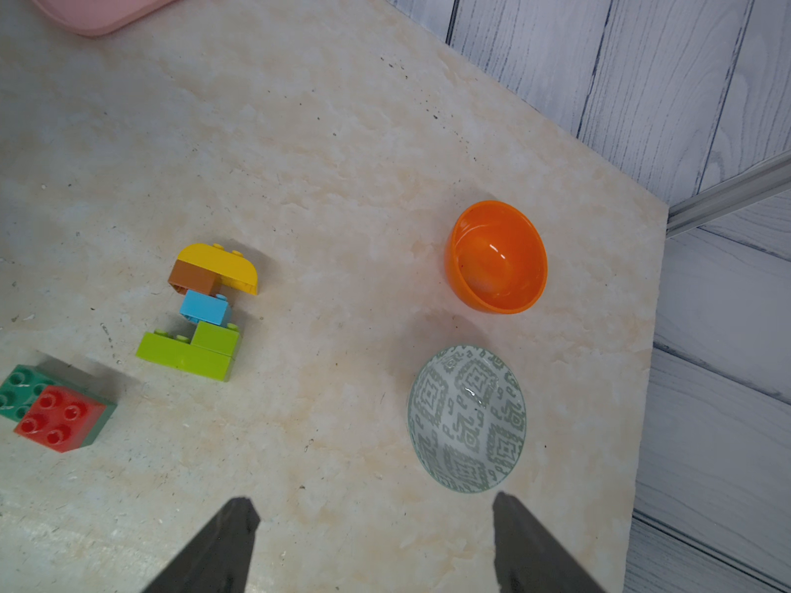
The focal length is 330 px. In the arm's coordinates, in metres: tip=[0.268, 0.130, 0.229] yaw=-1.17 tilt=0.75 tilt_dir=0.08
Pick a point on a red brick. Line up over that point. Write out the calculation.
Red brick: at (61, 416)
Going straight down, the gripper lands at: (307, 433)
Error right in the picture ~ -0.167 m
Error up in the picture ~ 0.015 m
Picture right, in the arm's axes = (cos(yaw), sin(yaw)) = (cos(-1.17), sin(-1.17)) = (0.390, -0.921)
Picture up, in the arm's axes = (-sin(yaw), cos(yaw)) = (0.921, 0.390)
Move = error right * picture right + error up * picture up = -0.167 * (0.390, -0.921) + 0.015 * (0.921, 0.390) = (-0.051, 0.160) m
Goal = tip + move = (0.268, 0.130) + (-0.051, 0.160) = (0.217, 0.290) m
Length of the move = sqrt((-0.051)**2 + 0.160**2) = 0.168 m
Lined up before the move (within 0.02 m)? 0.168 >= 0.02, so no
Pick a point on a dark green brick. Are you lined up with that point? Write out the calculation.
Dark green brick: at (7, 393)
Going straight down, the gripper lands at: (307, 433)
Error right in the picture ~ -0.208 m
Error up in the picture ~ 0.029 m
Picture right, in the arm's axes = (cos(yaw), sin(yaw)) = (cos(-1.17), sin(-1.17)) = (0.390, -0.921)
Picture up, in the arm's axes = (-sin(yaw), cos(yaw)) = (0.921, 0.390)
Move = error right * picture right + error up * picture up = -0.208 * (0.390, -0.921) + 0.029 * (0.921, 0.390) = (-0.054, 0.203) m
Goal = tip + move = (0.268, 0.130) + (-0.054, 0.203) = (0.214, 0.333) m
Length of the move = sqrt((-0.054)**2 + 0.203**2) = 0.210 m
Lined up (within 0.02 m)? 0.210 >= 0.02, so no
